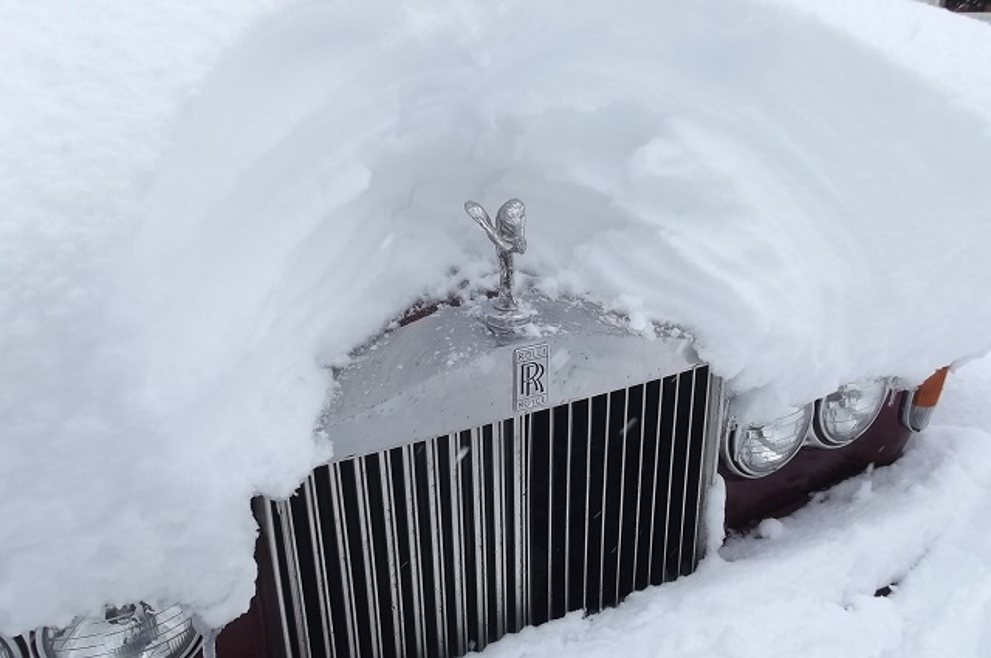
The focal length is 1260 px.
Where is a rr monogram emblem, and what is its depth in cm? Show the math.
Pixel: (530, 378)
Edges: (527, 411), (533, 346)
Size in the image = sqrt((533 - 527)^2 + (411 - 346)^2) = 65 px
Real size ≈ 7.0 cm
Distance from the camera = focal length * real size / size in the image = 1260 * 7.0 / 65 = 135.7 cm
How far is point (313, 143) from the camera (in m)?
1.382
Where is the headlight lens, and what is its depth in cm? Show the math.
Pixel: (765, 443)
Edges: (723, 462), (810, 421)
Size in the image = sqrt((810 - 723)^2 + (462 - 421)^2) = 96 px
Real size ≈ 12.2 cm
Distance from the camera = focal length * real size / size in the image = 1260 * 12.2 / 96 = 160.1 cm
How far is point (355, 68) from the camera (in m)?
1.422
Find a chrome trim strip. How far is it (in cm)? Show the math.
Pixel: (480, 536)
Edges: (477, 428), (483, 647)
Size in the image = sqrt((483 - 477)^2 + (647 - 428)^2) = 219 px
Real size ≈ 24.4 cm
Distance from the camera = focal length * real size / size in the image = 1260 * 24.4 / 219 = 140.4 cm
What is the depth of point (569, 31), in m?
1.596
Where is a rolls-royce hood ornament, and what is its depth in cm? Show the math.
Pixel: (504, 250)
Edges: (502, 205), (507, 332)
Size in the image = sqrt((507 - 502)^2 + (332 - 205)^2) = 127 px
Real size ≈ 13.5 cm
Distance from the camera = focal length * real size / size in the image = 1260 * 13.5 / 127 = 133.9 cm
